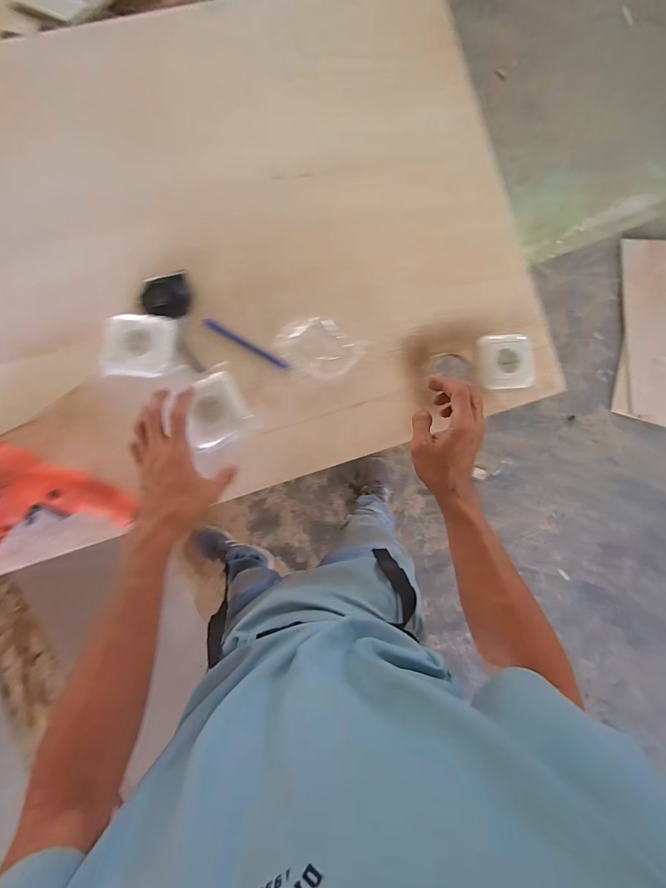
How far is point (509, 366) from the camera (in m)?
0.581
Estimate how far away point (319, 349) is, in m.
0.525
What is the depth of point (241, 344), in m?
0.537
